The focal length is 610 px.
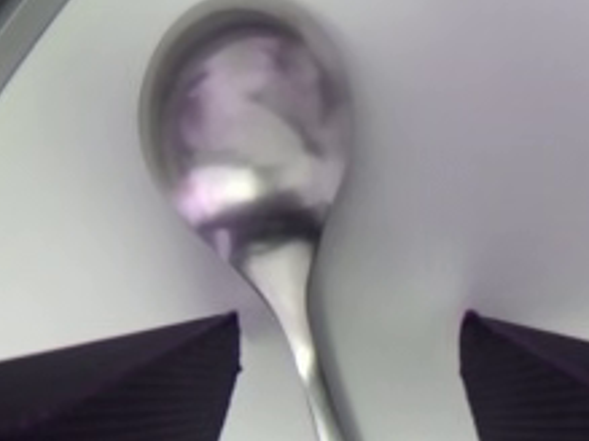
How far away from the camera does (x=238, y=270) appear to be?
0.418 feet

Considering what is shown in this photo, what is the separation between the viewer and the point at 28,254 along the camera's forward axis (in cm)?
13.1

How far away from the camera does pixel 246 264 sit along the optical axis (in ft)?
0.420

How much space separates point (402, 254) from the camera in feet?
0.405

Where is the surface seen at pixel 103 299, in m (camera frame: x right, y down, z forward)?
(-0.042, 0.018, 0.129)

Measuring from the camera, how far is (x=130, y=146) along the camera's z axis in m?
0.131

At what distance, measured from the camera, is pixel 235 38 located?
0.431 ft

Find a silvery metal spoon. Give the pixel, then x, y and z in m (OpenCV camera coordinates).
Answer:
(248, 133), at (-0.010, -0.019, 0.130)

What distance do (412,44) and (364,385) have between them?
0.073 m

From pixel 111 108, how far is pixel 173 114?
15 millimetres

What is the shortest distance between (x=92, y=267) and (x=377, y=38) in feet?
0.261

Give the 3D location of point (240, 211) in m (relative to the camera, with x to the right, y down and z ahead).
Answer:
(-0.011, -0.002, 0.129)

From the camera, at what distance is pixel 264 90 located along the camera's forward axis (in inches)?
5.12

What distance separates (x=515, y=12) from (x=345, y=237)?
0.208ft

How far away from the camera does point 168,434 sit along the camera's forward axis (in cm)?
9.1
